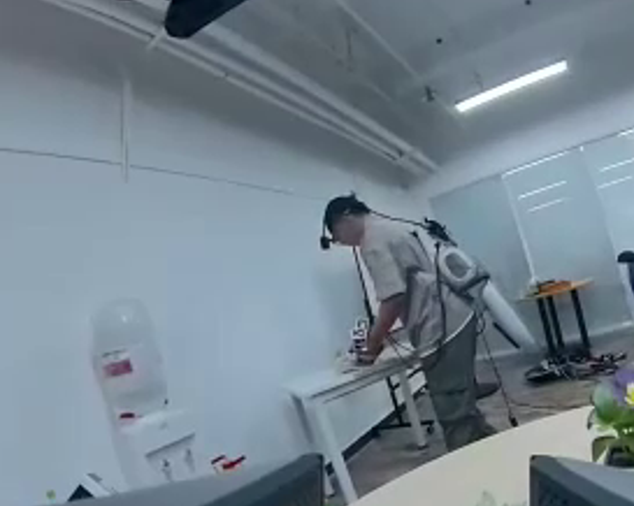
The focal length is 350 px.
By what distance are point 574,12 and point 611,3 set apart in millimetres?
435

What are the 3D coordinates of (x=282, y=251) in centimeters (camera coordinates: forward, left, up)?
(273.0, 26.3, 1.0)

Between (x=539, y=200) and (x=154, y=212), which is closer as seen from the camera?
(x=154, y=212)

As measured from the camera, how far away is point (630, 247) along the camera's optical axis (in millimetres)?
3037

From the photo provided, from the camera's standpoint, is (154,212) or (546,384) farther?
(546,384)

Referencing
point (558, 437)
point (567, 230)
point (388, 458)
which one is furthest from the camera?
point (567, 230)

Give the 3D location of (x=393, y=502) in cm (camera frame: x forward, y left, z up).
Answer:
(46.2, -9.9, -39.0)

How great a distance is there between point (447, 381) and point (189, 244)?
1.66m

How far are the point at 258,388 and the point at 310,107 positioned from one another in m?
2.11

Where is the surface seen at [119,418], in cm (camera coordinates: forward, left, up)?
(141.3, 88.3, -67.4)

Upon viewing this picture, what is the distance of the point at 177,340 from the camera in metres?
1.91

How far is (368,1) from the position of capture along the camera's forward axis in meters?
2.95

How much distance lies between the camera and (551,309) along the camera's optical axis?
11.012 feet

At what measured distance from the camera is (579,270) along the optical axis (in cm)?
342.8

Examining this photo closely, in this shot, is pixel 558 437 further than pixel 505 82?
No

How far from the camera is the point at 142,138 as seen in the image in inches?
84.39

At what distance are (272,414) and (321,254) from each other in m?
1.39

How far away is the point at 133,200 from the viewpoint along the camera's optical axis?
6.541ft

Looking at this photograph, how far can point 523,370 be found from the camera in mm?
3011

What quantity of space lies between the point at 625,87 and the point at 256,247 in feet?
15.19

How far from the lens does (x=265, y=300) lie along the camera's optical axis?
8.038 ft

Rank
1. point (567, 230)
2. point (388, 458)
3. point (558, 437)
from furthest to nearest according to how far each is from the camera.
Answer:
point (567, 230) → point (388, 458) → point (558, 437)

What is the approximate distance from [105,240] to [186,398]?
35.68 inches
